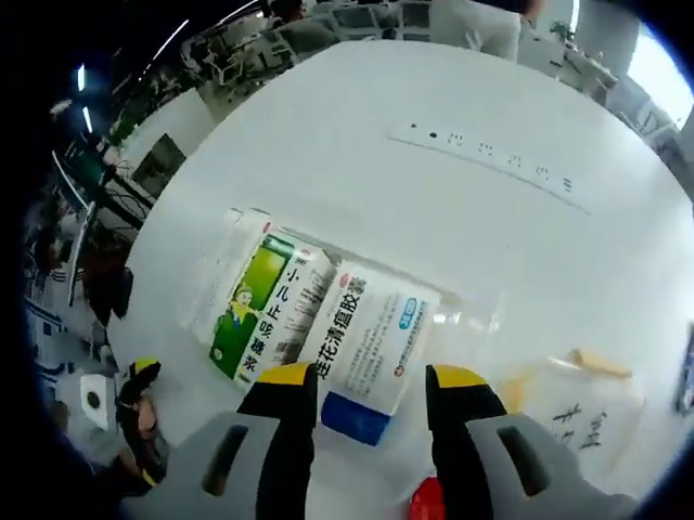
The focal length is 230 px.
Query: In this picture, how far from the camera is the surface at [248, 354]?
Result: 0.137 metres
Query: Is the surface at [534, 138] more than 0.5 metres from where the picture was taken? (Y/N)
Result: N
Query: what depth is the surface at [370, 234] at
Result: 0.229 metres
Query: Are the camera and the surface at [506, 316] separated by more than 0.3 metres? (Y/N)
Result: N
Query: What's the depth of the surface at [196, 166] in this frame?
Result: 0.343 metres
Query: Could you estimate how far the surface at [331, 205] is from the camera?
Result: 0.250 metres
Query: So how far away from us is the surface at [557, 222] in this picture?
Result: 0.209 metres
